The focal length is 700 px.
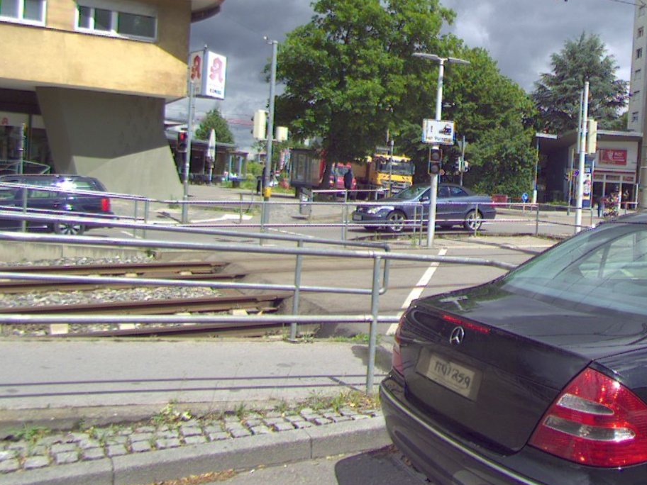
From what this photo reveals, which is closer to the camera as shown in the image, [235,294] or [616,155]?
[235,294]

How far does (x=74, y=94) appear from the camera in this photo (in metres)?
25.7

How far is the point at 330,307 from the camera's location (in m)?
8.12

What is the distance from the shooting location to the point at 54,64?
2421cm

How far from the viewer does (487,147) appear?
58357 mm

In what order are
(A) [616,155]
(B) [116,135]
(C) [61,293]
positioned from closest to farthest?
1. (C) [61,293]
2. (B) [116,135]
3. (A) [616,155]

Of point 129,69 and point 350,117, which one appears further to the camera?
point 350,117

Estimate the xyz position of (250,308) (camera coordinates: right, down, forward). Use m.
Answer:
(-0.89, 0.78, 9.13)

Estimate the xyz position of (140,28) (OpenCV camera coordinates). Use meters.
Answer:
(-6.35, -7.35, 25.69)

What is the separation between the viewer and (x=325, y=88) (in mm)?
30252

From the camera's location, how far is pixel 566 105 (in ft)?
244

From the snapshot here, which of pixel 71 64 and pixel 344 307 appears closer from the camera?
pixel 344 307

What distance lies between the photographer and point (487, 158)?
194ft

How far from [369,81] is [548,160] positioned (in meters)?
40.0

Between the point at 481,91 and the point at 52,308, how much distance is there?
58.0 m

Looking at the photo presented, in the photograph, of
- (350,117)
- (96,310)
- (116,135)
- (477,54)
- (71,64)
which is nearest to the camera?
(96,310)

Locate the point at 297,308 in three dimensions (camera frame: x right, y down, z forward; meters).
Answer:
(-0.27, 0.75, 8.56)

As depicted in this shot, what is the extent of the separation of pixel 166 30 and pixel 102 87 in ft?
9.92

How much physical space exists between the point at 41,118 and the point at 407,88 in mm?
14996

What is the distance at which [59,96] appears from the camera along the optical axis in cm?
2550

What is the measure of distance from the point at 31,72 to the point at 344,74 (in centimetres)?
1203

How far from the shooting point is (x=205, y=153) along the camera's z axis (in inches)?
2002

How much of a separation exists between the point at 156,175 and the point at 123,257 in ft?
43.8
